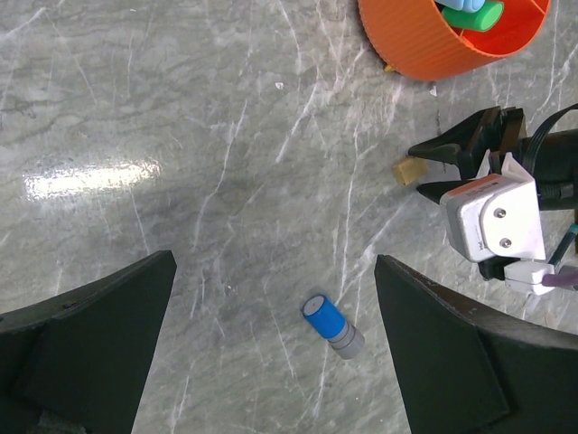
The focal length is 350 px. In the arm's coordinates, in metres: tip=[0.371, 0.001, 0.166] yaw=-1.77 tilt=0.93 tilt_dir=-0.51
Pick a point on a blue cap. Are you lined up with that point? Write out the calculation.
Blue cap: at (320, 312)
Where the gripper would land if lowered straight down: (210, 238)
Error right in the picture ≈ 0.092 m
Error up in the picture ≈ -0.064 m
Picture right, in the arm's axes = (cos(yaw), sin(yaw)) = (cos(-1.77), sin(-1.77)) = (-0.198, -0.980)
Picture up, in the arm's axes = (-sin(yaw), cos(yaw)) = (0.980, -0.198)
Move = error right · picture right + error up · picture up = 0.092 · (-0.198, -0.980) + (-0.064) · (0.980, -0.198) = (-0.081, -0.077) m
Target = tip + move = (0.371, 0.001) + (-0.081, -0.077) = (0.290, -0.076) m
Length of the move = √((-0.081)² + (-0.077)²) = 0.112 m
Lined up (within 0.02 m)? 0.112 ≥ 0.02, so no
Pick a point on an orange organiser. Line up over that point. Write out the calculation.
Orange organiser: at (410, 35)
Where the gripper would land if lowered straight down: (210, 238)
Error right in the picture ≈ 0.146 m
Error up in the picture ≈ 0.165 m
Picture right, in the arm's axes = (cos(yaw), sin(yaw)) = (cos(-1.77), sin(-1.77)) = (-0.198, -0.980)
Picture up, in the arm's axes = (-sin(yaw), cos(yaw)) = (0.980, -0.198)
Move = error right · picture right + error up · picture up = 0.146 · (-0.198, -0.980) + 0.165 · (0.980, -0.198) = (0.133, -0.176) m
Target = tip + move = (0.371, 0.001) + (0.133, -0.176) = (0.504, -0.175) m
Length of the move = √(0.133² + (-0.176)²) = 0.221 m
Lined up already (within 0.02 m)? 0.221 ≥ 0.02, so no
